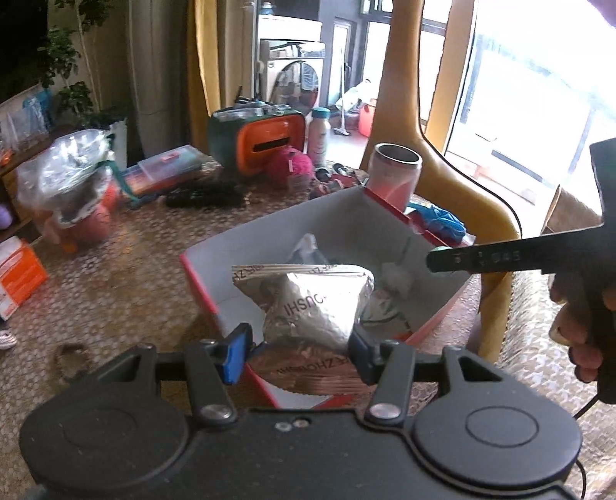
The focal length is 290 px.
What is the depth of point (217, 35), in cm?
111.4
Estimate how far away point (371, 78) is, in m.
2.36
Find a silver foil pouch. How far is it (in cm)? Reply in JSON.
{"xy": [313, 306], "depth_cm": 13.2}
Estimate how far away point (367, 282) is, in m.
0.15
